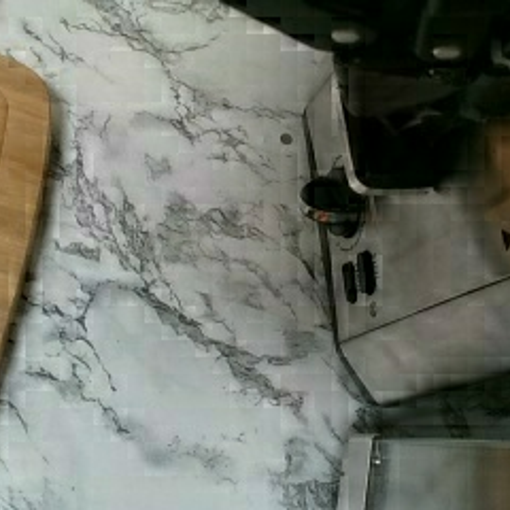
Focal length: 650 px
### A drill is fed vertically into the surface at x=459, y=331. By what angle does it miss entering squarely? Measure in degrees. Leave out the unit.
87

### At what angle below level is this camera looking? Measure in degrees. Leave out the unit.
69

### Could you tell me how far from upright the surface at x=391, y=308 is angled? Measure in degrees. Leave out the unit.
2

